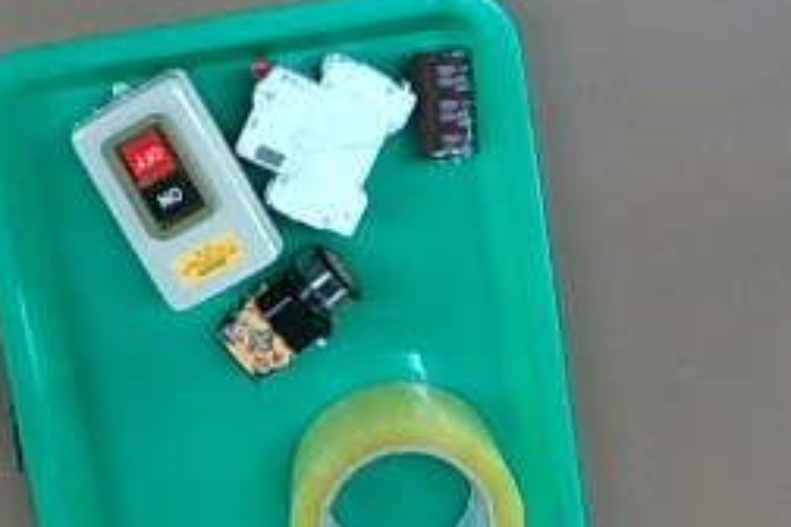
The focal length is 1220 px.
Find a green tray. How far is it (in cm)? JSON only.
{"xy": [155, 447], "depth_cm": 61.6}
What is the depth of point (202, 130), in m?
0.55
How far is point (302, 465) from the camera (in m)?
0.59
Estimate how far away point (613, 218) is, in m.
0.60
